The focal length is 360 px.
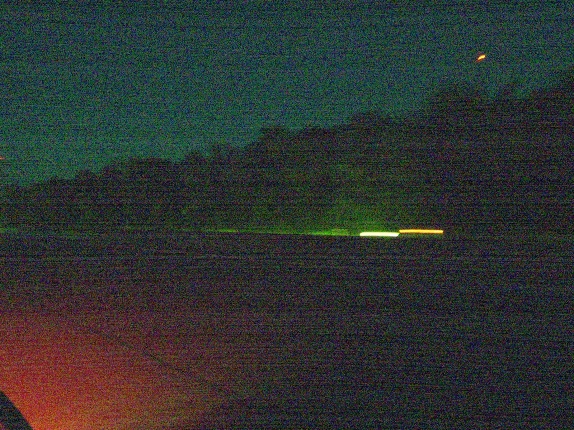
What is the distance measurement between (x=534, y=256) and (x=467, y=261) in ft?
4.89

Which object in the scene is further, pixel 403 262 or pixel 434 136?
pixel 434 136

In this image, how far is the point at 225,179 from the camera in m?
49.0

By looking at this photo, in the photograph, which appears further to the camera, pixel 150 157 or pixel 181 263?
pixel 150 157

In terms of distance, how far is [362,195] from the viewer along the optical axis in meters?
37.4

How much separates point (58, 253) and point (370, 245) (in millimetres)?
13632

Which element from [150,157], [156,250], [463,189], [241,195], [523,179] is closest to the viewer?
[156,250]

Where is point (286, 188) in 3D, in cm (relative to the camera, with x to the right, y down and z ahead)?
(-12, -298, 4141)

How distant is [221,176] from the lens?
5413cm

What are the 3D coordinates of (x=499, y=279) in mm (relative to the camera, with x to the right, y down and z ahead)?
(4702, 1396, 8089)

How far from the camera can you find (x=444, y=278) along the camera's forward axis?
26.9 feet

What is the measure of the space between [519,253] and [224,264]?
809 cm

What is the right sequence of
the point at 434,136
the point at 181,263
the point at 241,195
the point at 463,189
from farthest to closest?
the point at 241,195, the point at 434,136, the point at 463,189, the point at 181,263

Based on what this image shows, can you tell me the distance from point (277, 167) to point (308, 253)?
1260 inches

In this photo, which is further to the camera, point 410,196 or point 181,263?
point 410,196

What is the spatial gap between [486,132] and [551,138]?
4480 mm

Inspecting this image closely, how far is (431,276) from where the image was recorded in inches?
330

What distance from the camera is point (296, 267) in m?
10.3

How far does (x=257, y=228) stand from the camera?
146 ft

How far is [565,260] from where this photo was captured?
28.4ft

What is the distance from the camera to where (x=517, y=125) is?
90.1ft

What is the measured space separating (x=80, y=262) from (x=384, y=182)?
27123 millimetres

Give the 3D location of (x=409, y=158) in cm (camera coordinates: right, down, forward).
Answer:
(1071, -480, 3177)
